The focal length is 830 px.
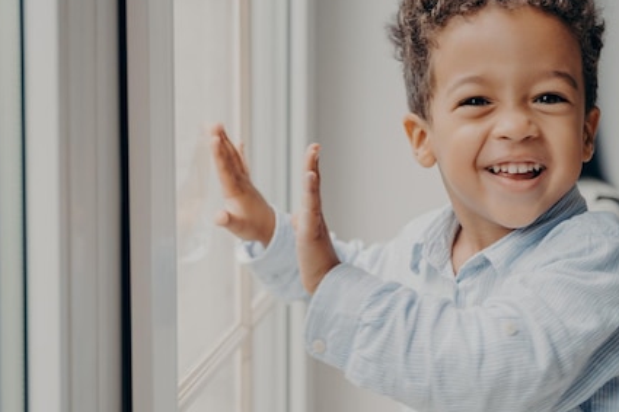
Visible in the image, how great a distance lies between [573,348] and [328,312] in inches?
8.9

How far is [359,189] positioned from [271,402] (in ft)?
1.43

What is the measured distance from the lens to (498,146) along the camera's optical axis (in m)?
0.74

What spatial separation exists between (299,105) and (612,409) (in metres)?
0.86

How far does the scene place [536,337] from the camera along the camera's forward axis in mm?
743

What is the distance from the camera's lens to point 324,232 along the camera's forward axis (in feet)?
2.70

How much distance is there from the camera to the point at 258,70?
1.37m

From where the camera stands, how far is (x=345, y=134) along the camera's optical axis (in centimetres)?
160

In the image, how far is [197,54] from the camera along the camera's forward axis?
106 cm

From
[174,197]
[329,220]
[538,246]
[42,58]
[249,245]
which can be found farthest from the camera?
[329,220]

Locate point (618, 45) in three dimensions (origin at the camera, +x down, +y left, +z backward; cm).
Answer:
(-30, -58, -158)

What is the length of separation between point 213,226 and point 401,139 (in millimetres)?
538

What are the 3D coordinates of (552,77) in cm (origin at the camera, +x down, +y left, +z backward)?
(-11, -21, -74)

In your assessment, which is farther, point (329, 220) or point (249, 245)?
point (329, 220)

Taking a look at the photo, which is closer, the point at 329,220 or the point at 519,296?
the point at 519,296

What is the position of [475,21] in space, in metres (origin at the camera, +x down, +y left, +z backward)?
(-0.17, -0.15, -0.75)

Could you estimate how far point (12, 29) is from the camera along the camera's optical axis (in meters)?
0.58

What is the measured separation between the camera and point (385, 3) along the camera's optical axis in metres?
1.55

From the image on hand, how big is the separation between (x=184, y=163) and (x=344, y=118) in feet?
2.11

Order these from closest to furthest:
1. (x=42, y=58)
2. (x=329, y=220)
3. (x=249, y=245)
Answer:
(x=42, y=58)
(x=249, y=245)
(x=329, y=220)

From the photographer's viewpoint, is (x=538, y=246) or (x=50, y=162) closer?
(x=50, y=162)

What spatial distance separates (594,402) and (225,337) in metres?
0.54

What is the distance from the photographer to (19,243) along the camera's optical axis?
60 cm
